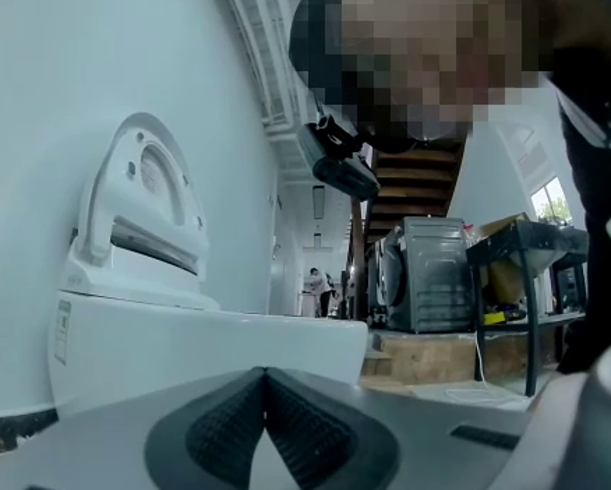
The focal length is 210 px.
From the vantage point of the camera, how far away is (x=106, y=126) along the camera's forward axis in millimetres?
420

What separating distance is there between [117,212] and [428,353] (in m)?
1.551

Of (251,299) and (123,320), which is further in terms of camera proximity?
(251,299)

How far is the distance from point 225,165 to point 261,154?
102.1 centimetres

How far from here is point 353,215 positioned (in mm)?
3659

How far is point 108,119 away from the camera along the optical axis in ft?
1.384

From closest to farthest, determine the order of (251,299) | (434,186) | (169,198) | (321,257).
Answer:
1. (169,198)
2. (251,299)
3. (434,186)
4. (321,257)

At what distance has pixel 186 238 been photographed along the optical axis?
518 mm

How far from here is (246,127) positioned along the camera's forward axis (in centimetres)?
172.4

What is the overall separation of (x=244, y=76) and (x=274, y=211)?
1604mm

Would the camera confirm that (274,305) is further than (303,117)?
Yes

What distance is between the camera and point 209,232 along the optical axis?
1090mm

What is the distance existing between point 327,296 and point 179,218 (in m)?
5.177

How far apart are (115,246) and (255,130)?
209.8 cm

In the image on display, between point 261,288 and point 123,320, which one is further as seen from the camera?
point 261,288

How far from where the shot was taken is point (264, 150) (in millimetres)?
2319

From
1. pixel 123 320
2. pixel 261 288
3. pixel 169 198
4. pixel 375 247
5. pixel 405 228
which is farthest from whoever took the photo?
pixel 375 247

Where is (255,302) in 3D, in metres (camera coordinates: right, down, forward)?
(-0.465, 0.551, 1.926)

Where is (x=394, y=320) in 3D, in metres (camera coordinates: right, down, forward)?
(0.735, 0.592, 1.639)

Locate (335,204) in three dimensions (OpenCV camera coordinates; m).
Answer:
(0.596, -0.794, 4.199)

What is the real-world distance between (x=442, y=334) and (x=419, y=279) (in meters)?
0.397

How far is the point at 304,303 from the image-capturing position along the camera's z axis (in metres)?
5.560

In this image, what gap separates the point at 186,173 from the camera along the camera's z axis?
657 mm
